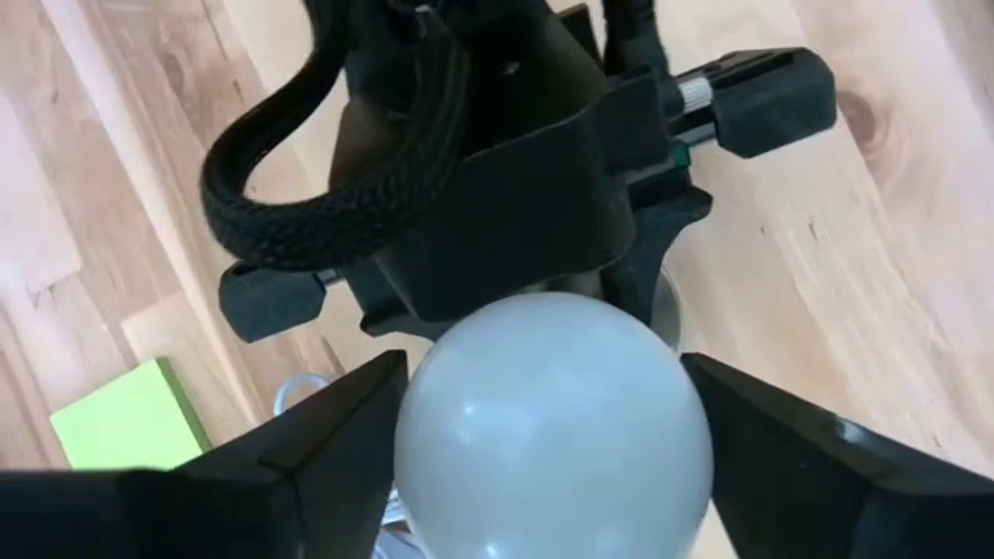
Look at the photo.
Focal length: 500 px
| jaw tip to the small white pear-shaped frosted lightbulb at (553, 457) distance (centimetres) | 3.3 |
